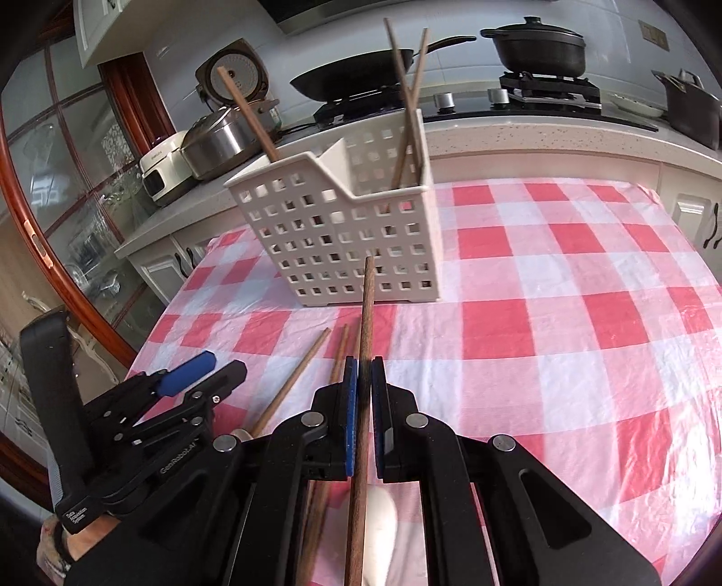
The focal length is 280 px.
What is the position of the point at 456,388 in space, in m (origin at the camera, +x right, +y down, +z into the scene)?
(0.064, 0.062, 0.176)

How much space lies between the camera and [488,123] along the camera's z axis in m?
0.304

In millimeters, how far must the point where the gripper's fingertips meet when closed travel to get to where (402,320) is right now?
111

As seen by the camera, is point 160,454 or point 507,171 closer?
point 160,454

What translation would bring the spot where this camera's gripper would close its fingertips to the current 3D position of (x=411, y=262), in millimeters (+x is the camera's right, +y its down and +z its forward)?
(36, -64, 79)

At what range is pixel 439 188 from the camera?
1.276 ft

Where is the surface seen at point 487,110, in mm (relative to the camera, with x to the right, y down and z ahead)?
(203, -307, 346)

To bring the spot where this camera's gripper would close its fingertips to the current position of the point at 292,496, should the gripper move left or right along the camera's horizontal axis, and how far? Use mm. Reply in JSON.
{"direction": "left", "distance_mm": 18}

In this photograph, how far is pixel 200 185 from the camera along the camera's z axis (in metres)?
0.755

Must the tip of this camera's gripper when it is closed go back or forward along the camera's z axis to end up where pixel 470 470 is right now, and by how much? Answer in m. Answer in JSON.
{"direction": "back", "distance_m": 0.062}

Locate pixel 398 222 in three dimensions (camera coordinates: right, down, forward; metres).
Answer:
(0.024, -0.052, 0.184)

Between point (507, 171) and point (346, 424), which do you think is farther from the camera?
point (507, 171)

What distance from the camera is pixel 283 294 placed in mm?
315

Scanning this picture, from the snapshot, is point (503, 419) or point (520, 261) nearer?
point (503, 419)

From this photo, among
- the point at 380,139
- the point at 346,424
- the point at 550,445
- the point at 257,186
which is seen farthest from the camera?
the point at 380,139

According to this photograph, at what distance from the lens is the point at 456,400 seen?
170 mm

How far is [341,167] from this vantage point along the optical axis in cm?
21.5

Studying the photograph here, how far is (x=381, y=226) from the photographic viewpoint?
190 mm

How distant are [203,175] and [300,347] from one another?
0.734 metres

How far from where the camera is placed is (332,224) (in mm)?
198

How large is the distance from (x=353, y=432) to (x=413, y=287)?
0.531 feet

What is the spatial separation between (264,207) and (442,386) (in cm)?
18.7

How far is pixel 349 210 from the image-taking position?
18.6 centimetres

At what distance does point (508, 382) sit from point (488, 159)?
0.330 m

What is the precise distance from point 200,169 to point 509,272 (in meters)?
0.837

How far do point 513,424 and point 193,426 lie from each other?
18.7 centimetres

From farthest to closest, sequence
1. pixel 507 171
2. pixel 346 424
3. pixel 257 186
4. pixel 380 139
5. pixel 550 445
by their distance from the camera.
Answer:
pixel 507 171, pixel 380 139, pixel 257 186, pixel 550 445, pixel 346 424
